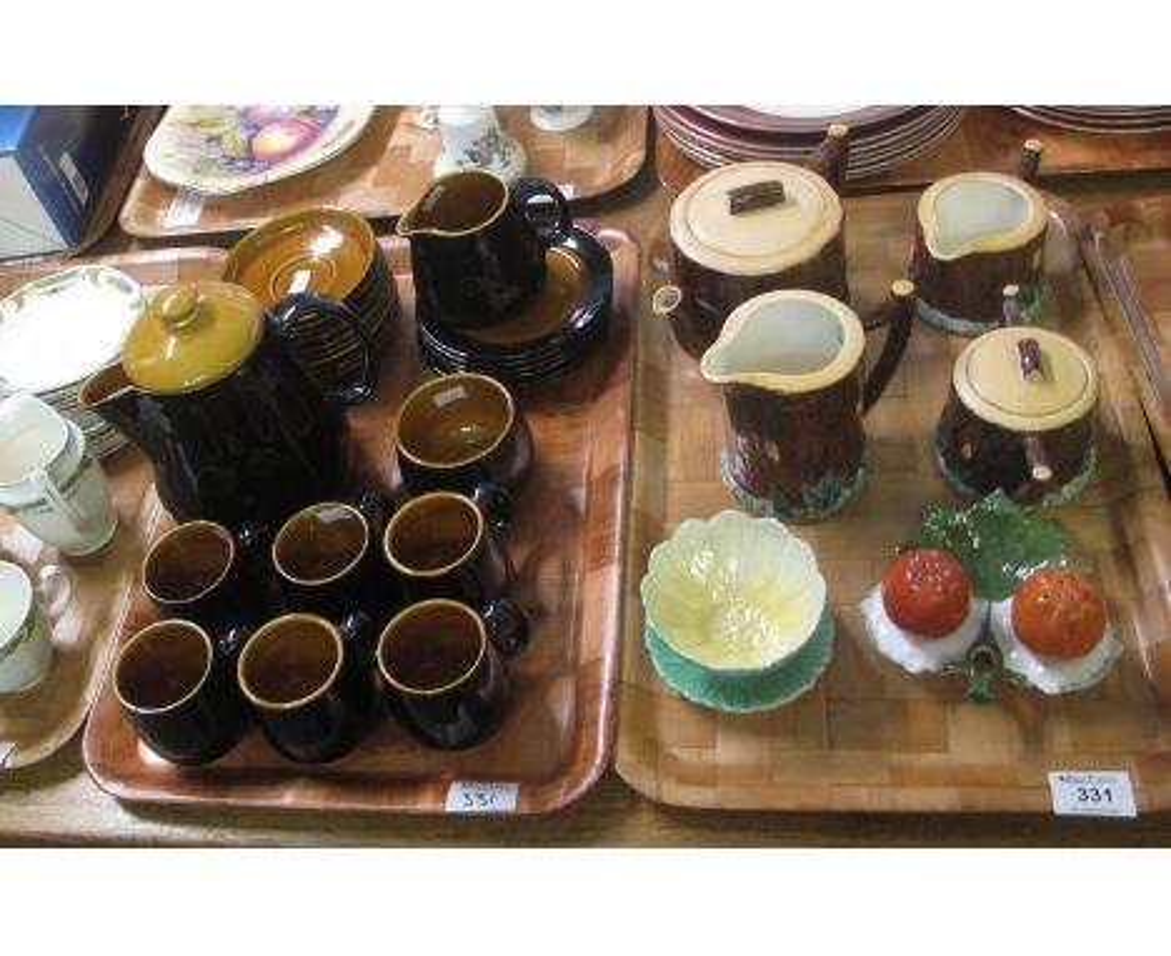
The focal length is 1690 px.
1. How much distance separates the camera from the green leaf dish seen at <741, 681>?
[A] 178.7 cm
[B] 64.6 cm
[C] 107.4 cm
C
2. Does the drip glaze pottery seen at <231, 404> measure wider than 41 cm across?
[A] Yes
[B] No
B
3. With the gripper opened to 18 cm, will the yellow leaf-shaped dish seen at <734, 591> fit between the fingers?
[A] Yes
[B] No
A
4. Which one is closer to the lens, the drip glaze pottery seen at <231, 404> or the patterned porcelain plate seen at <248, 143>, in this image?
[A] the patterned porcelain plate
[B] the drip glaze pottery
B
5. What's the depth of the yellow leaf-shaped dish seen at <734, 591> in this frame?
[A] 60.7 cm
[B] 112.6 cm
B
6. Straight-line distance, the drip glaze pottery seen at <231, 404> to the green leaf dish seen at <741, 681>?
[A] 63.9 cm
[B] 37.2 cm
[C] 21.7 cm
B
